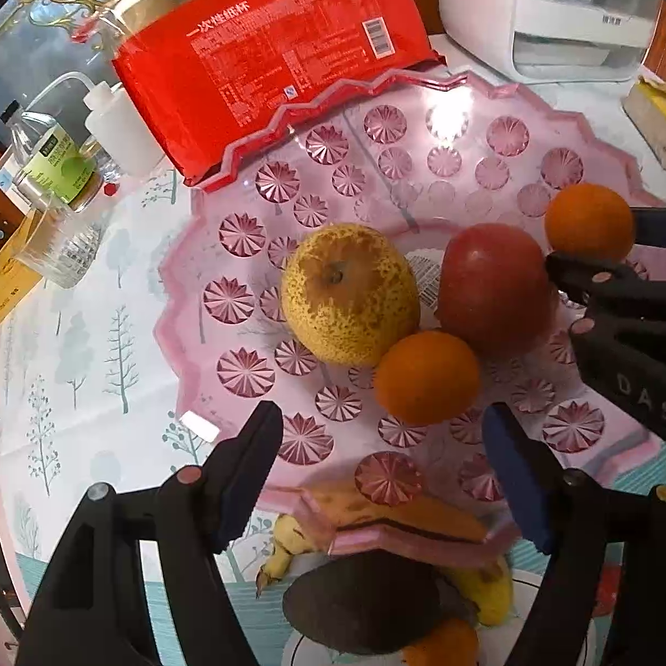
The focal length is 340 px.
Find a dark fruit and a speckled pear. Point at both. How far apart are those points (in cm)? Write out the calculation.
Dark fruit: pixel (369, 605), depth ~ 10.6 cm
Speckled pear: pixel (350, 294), depth ~ 14.5 cm
Offset across the image ~ 13.0 cm
Depth offset = 14.5 - 10.6 = 3.9 cm
Distance = sqrt(offset across the image**2 + depth offset**2) = sqrt(13.0**2 + 3.9**2) = 13.6 cm
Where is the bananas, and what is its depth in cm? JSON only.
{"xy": [483, 594], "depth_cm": 12.0}
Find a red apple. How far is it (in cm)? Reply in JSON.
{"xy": [495, 286], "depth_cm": 14.0}
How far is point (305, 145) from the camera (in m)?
0.204
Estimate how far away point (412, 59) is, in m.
0.269
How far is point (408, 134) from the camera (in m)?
0.214
